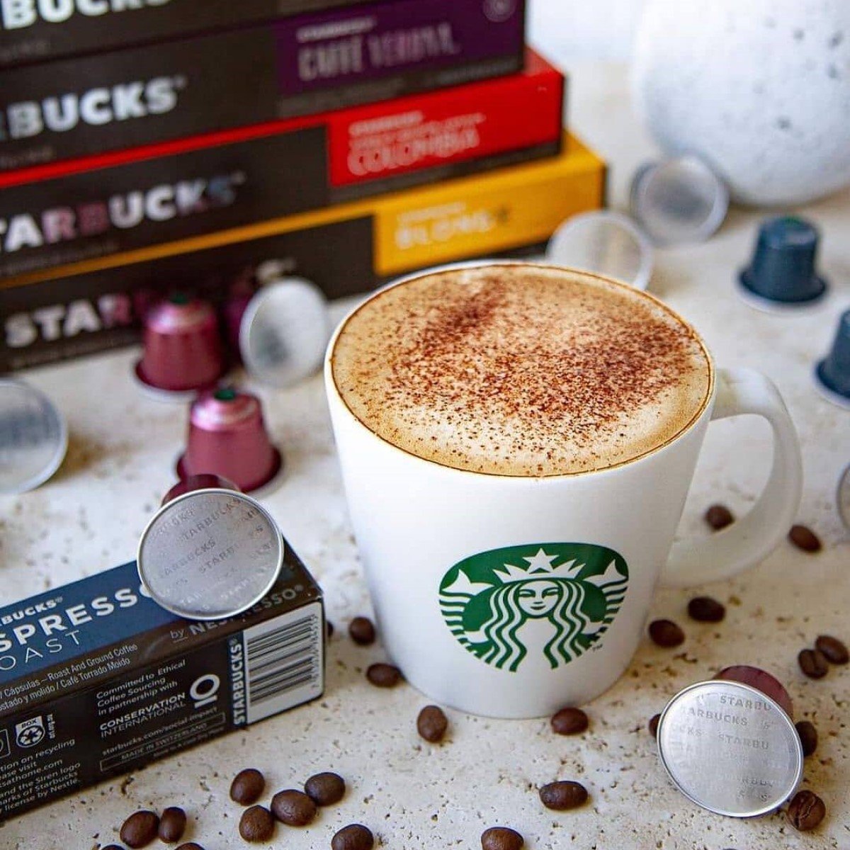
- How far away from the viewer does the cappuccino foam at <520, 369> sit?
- About 442 mm.
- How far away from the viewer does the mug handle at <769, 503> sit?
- About 480 mm.
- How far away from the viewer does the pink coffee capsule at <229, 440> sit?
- About 536 mm.
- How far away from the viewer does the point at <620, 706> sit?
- About 483 mm.
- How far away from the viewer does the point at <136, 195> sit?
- About 582 mm.
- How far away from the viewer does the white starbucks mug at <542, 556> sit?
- About 427 mm.
